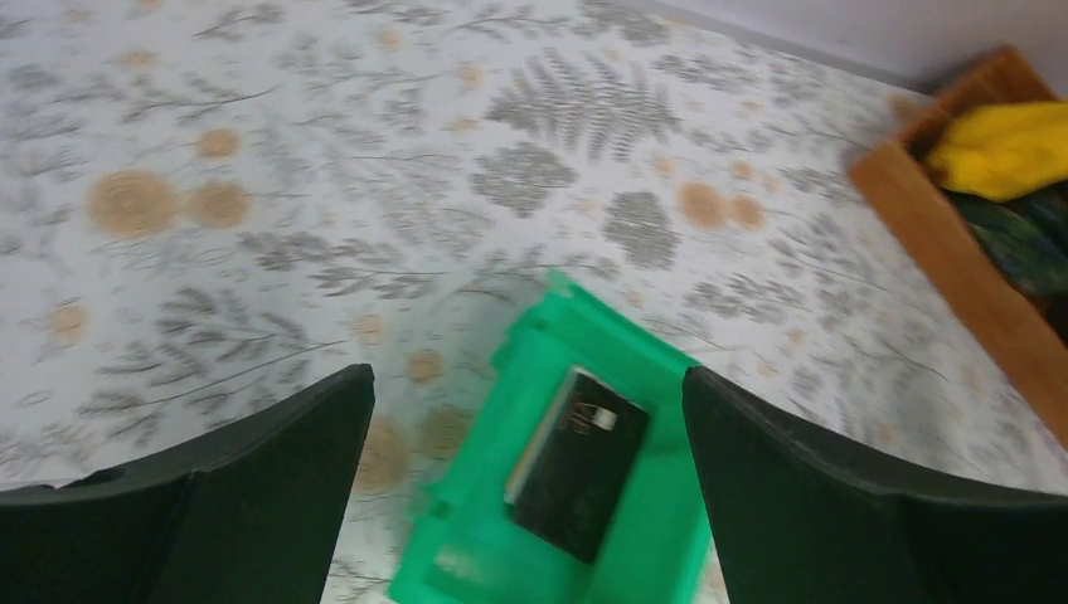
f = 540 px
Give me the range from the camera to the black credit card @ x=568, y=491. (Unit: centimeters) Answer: 29.6
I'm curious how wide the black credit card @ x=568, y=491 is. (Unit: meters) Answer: 0.057
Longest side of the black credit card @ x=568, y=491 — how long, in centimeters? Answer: 9.2
